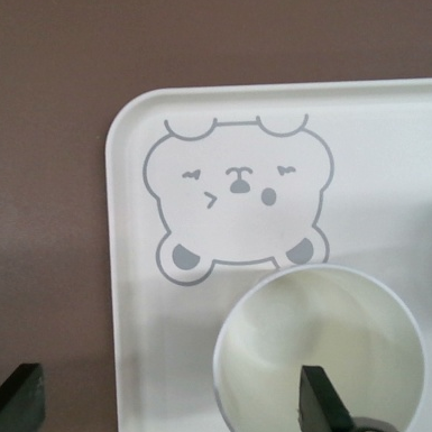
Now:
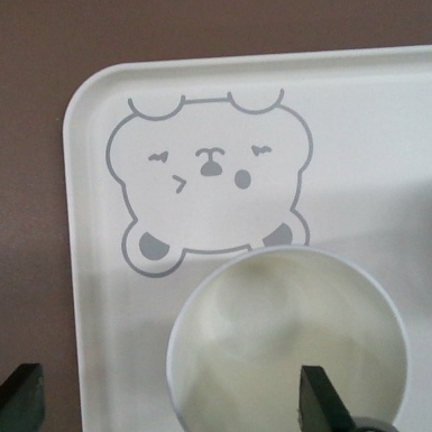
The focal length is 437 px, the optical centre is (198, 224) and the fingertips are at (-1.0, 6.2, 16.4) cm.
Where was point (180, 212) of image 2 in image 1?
[210, 226]
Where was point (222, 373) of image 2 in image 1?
[250, 375]
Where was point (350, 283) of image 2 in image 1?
[370, 296]
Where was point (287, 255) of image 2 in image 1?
[310, 268]
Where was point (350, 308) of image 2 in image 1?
[369, 318]
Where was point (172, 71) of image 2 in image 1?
[206, 96]
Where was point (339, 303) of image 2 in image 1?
[358, 313]
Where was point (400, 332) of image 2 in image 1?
[416, 342]
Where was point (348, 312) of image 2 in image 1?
[367, 322]
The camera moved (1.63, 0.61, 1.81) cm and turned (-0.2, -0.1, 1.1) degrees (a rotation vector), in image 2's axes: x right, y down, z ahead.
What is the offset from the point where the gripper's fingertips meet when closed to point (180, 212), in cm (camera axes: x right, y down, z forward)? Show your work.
Match in image 1: (210, 226)
Lens distortion: small
Corrected for the turn = (210, 226) rotated by (0.2, 0.1, -1.1) degrees = (211, 224)
Parallax in x = 211 − 180 = 31 px
Pixels from centre = 211 − 198 = 13 px
Depth = (focal length × move right − pixels from centre × move ahead) ÷ parallax = (437 × 1.63 − 13 × 1.81) ÷ 31 = (712.31 − 23.53) ÷ 31 = 688.78 ÷ 31 = 22.2 cm
Right of the camera = (x − centre x) × depth ÷ focal length = (180 − 198) × 22.2 ÷ 437 = -0.9 cm
Down from the camera = (y − centre y) × depth ÷ focal length = (212 − 224) × 22.2 ÷ 437 = -0.6 cm
Offset = (right, down, depth) − fingertips = (-0.9, -0.6, 22.2) − (-1.0, 6.2, 16.4) = (0.1, -6.8, 5.8) cm
If I closed now, would that point be between the fingertips? no
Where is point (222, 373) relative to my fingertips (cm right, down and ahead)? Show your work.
Match in image 1: (250, 375)
Lens distortion: small
Corrected for the turn = (250, 375) rotated by (0.2, 0.1, -1.1) degrees = (254, 372)
Parallax in x = 254 − 222 = 32 px
Pixels from centre = 254 − 198 = 56 px
Depth = (focal length × move right − pixels from centre × move ahead) ÷ parallax = (437 × 1.63 − 56 × 1.81) ÷ 32 = (712.31 − 101.36) ÷ 32 = 610.95 ÷ 32 = 19.1 cm
Right of the camera = (x − centre x) × depth ÷ focal length = (222 − 198) × 19.1 ÷ 437 = 1.0 cm
Down from the camera = (y − centre y) × depth ÷ focal length = (373 − 224) × 19.1 ÷ 437 = 6.5 cm
Offset = (right, down, depth) − fingertips = (1.0, 6.5, 19.1) − (-1.0, 6.2, 16.4) = (2.0, 0.3, 2.7) cm
If I closed now, would that point be between the fingertips? no
